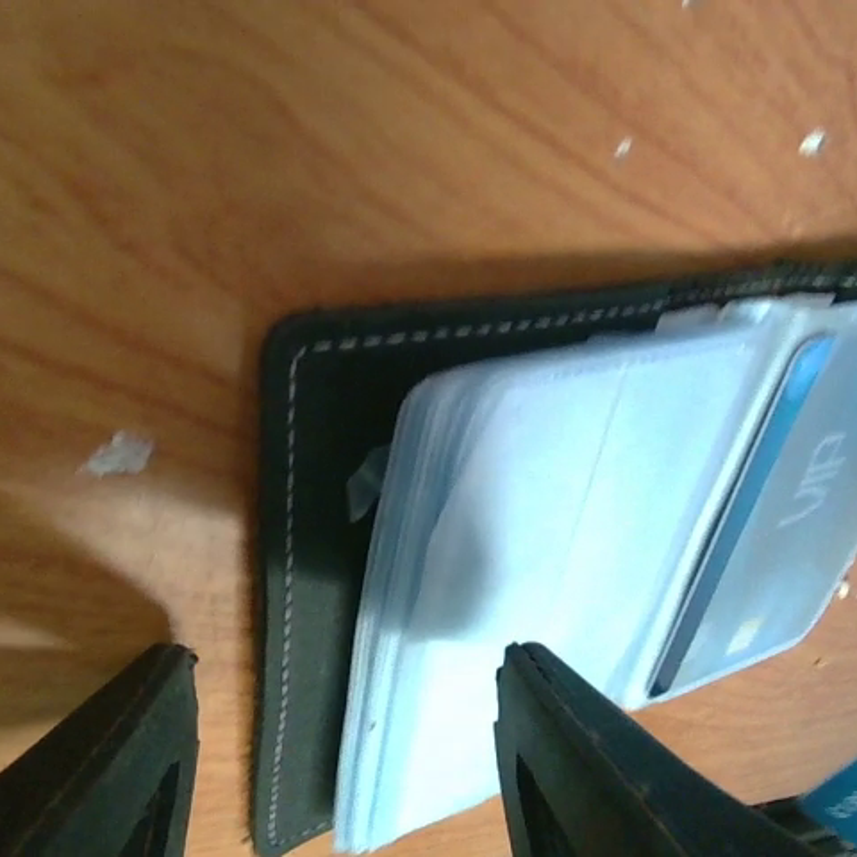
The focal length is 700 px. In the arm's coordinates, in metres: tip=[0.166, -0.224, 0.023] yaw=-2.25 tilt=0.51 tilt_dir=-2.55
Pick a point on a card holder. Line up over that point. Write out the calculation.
Card holder: pixel (341, 370)
Spot straight below the gripper: (318, 647)
Gap right in the picture: about 0.005 m
Gap up in the picture: about 0.044 m
Picture right, in the arm's axes = (cos(yaw), sin(yaw)) = (cos(-2.25), sin(-2.25)) = (-0.628, -0.778)
Picture up, in the arm's axes = (-sin(yaw), cos(yaw)) = (0.778, -0.628)
Move = gap right * picture right + gap up * picture up = 0.005 * (-0.628, -0.778) + 0.044 * (0.778, -0.628) = (0.031, -0.032) m
Goal = tip + move = (0.166, -0.224) + (0.031, -0.032) = (0.197, -0.256) m
Length of the move = sqrt(0.031^2 + (-0.032)^2) = 0.045 m
Lined up before the move (within 0.02 m)? 0.045 >= 0.02, so no
